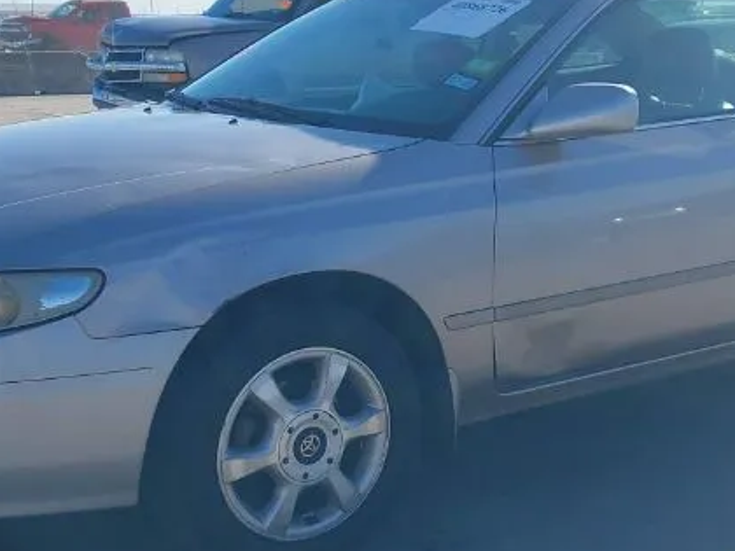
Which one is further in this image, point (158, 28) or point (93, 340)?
point (158, 28)

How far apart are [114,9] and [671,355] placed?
1360 inches

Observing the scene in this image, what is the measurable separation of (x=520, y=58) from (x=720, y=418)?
1.70 metres

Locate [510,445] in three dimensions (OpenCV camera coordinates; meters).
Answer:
(0.50, 0.59, 4.51)

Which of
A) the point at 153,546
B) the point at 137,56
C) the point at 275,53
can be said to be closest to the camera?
the point at 153,546

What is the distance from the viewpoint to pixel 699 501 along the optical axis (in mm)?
4015

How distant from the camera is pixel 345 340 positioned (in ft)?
11.1

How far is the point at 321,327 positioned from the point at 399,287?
249mm

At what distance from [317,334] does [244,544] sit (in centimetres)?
56

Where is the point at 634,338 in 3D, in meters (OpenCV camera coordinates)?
(0.82, 0.19, 4.00)

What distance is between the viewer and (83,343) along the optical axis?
2995mm

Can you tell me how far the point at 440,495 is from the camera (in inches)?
159

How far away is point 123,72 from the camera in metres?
11.4

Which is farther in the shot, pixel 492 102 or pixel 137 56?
pixel 137 56

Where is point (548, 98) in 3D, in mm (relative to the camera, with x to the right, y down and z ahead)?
(520, -505, 3776)

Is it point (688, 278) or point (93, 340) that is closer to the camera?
point (93, 340)

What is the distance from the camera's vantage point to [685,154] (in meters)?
4.06

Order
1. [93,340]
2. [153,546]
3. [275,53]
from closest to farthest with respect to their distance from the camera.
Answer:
[93,340]
[153,546]
[275,53]

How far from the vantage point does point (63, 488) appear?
306 cm

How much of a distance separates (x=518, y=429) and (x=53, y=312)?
2.14 m

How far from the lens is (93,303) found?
3014 millimetres

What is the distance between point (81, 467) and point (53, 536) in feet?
2.44

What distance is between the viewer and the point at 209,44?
11.2 metres
